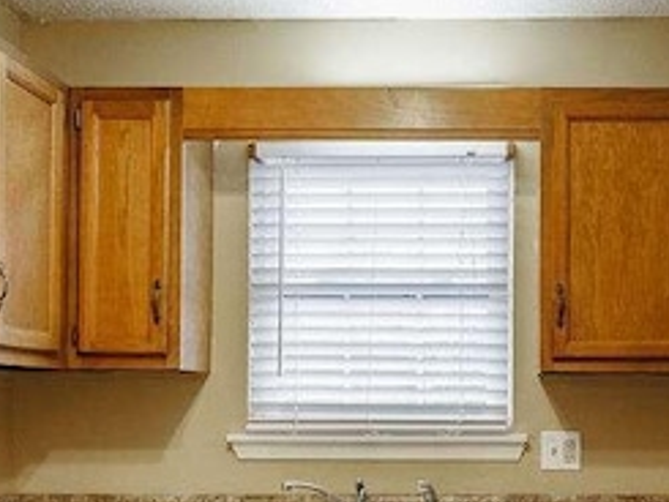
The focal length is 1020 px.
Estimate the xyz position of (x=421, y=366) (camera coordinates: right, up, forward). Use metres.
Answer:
(0.27, -0.35, 3.09)

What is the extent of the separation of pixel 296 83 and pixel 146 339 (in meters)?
0.91

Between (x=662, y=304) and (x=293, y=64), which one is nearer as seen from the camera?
(x=662, y=304)

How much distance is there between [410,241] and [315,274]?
31 centimetres

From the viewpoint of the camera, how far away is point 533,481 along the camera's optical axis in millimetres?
2956

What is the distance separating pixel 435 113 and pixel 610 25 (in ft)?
2.18

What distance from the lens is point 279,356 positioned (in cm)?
316

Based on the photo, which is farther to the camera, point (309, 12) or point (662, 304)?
point (309, 12)

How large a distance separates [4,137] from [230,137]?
60 centimetres

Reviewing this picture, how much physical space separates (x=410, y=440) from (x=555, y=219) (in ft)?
2.67

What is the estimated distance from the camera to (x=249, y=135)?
2960 mm

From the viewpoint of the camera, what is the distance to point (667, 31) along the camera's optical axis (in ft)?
10.0

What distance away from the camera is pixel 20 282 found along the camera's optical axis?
2696 millimetres

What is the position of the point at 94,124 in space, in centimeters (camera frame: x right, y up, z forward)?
(-64, 33, 299)

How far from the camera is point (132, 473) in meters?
3.17

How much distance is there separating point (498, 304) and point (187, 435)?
1028mm

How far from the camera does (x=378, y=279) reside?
3154 millimetres

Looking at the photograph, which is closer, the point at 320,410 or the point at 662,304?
the point at 662,304

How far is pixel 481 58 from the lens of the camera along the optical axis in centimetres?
313

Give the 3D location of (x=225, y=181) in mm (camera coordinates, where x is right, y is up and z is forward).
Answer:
(-321, 204, 3266)

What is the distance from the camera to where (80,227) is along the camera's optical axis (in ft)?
9.66
